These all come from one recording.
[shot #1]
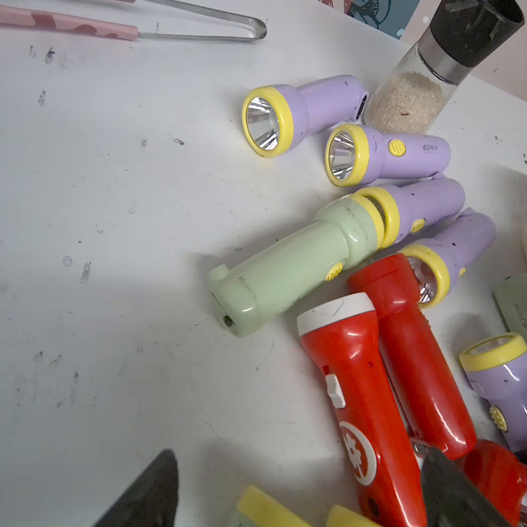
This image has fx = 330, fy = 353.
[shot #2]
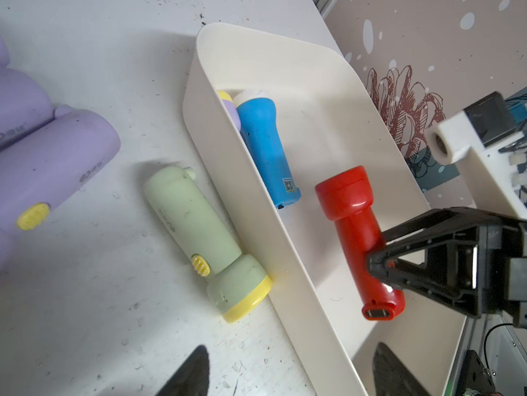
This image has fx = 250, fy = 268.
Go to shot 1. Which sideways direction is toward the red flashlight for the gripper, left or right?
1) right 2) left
1
